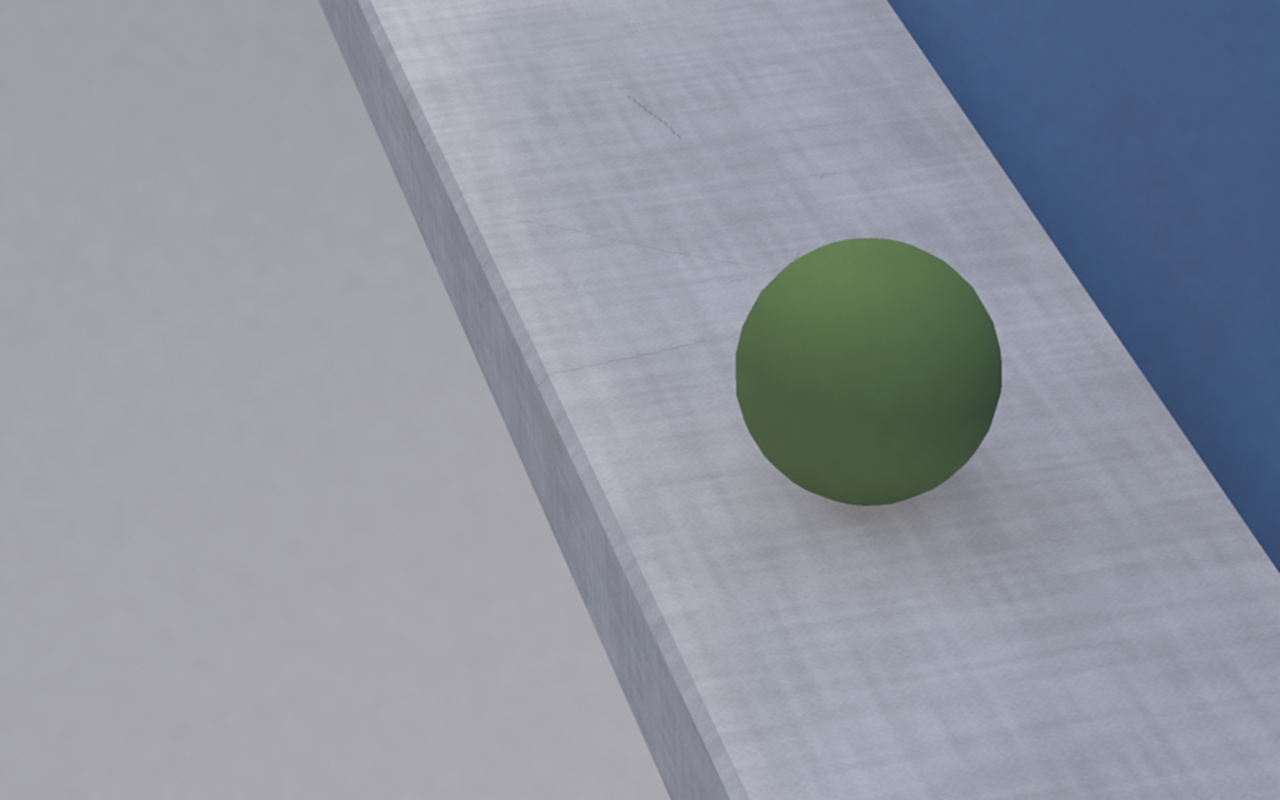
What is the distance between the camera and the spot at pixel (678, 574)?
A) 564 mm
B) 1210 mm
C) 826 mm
A) 564 mm
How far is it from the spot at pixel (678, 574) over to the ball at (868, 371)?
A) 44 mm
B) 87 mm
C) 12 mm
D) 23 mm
A) 44 mm
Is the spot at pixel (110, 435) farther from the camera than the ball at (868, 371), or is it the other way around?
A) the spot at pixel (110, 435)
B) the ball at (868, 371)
A) the spot at pixel (110, 435)
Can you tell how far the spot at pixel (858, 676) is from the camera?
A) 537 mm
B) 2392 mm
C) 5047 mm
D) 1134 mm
A) 537 mm
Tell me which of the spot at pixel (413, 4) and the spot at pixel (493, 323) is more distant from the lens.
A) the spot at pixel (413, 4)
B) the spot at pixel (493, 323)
A) the spot at pixel (413, 4)
